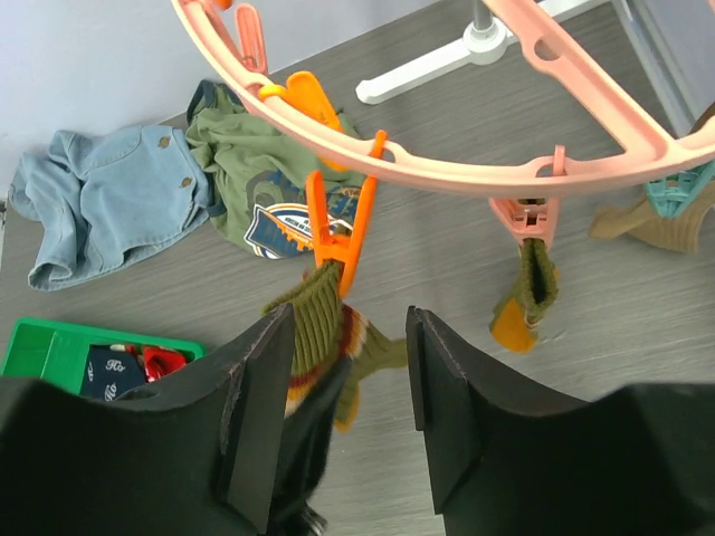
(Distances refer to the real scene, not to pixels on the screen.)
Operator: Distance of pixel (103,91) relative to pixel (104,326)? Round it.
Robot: 15 inches.
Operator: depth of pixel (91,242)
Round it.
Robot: 29 inches.
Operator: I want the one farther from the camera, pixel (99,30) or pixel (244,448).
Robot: Pixel (99,30).
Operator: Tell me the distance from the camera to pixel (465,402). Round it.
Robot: 3 inches.
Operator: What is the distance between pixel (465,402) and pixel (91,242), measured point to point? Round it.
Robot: 32 inches.
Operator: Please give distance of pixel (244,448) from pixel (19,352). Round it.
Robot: 31 inches.
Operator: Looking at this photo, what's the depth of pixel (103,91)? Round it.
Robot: 27 inches.
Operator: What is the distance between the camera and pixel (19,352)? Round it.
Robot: 27 inches.
